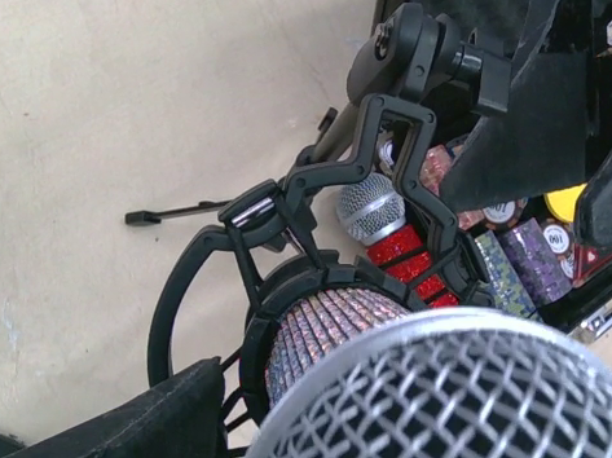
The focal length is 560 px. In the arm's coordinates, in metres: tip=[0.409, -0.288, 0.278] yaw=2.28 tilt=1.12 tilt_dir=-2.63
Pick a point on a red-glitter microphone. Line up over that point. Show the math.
Red-glitter microphone: at (371, 203)
Going straight down, the gripper lands at: (234, 396)
Gap right in the picture ~ 0.081 m
Gap up in the picture ~ 0.134 m
Picture right, in the arm's axes = (cos(yaw), sin(yaw)) = (cos(2.28), sin(2.28)) = (-0.651, 0.759)
Picture up, in the arm's axes = (-sin(yaw), cos(yaw)) = (-0.759, -0.651)
Move = gap right * picture right + gap up * picture up = 0.081 * (-0.651, 0.759) + 0.134 * (-0.759, -0.651) = (-0.154, -0.026) m
Goal = tip + move = (0.409, -0.288) + (-0.154, -0.026) = (0.255, -0.314) m
Length of the move = sqrt((-0.154)**2 + (-0.026)**2) = 0.156 m
Lined up before the move (within 0.02 m)? 0.156 >= 0.02, so no
